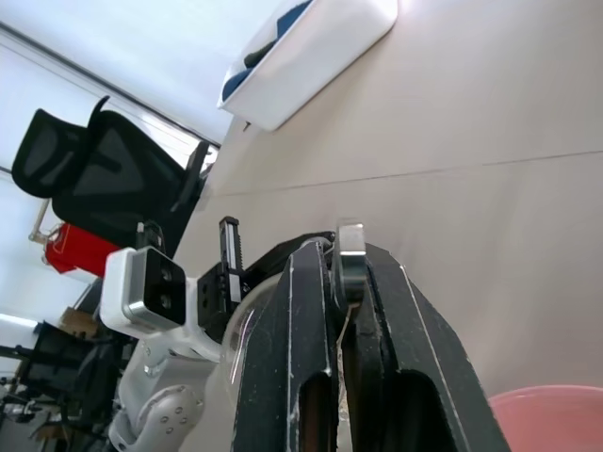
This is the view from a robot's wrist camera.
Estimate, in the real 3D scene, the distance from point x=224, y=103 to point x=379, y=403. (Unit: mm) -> Somewhere around 491 mm.
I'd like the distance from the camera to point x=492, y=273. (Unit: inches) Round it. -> Maybe 8 in.
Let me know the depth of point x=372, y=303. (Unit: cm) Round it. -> 7 cm, roughly.
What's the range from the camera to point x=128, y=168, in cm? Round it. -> I'd say 117 cm.
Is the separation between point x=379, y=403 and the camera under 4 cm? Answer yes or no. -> No
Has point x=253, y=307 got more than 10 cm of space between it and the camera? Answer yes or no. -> Yes
